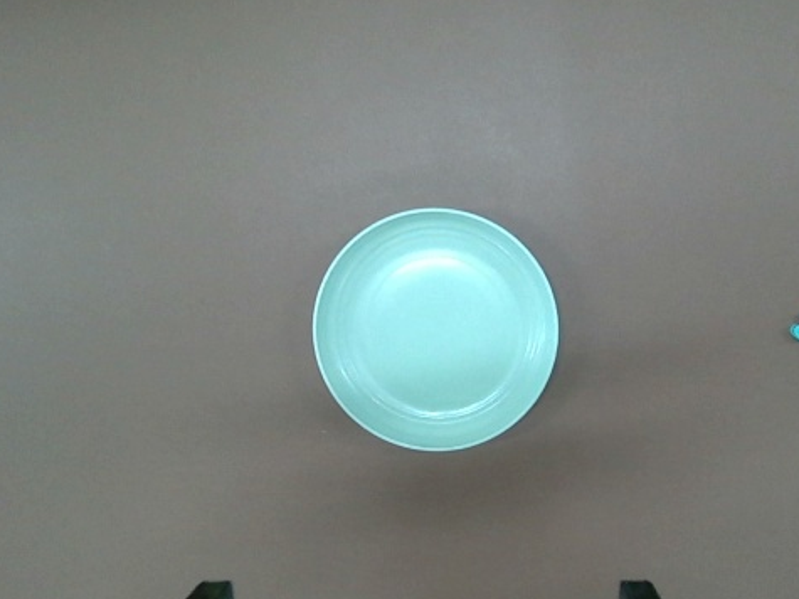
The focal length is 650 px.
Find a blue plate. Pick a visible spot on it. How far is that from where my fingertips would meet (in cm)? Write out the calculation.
Where the fingertips would meet: pixel (428, 595), depth ~ 16.4 cm
Blue plate: pixel (436, 312), depth ~ 54.2 cm
Forward = object depth - fingertip depth = 54.2 - 16.4 = 37.8 cm
Right of the fingertips ~ -1.7 cm
Down from the fingertips ~ -9.3 cm
Distance = sqrt(forward**2 + right**2 + down**2) = sqrt(37.8**2 + (-1.7)**2 + (-9.3)**2) = 39.0 cm
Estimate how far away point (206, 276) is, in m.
0.55
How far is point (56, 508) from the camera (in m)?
0.58
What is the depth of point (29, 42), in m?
0.52
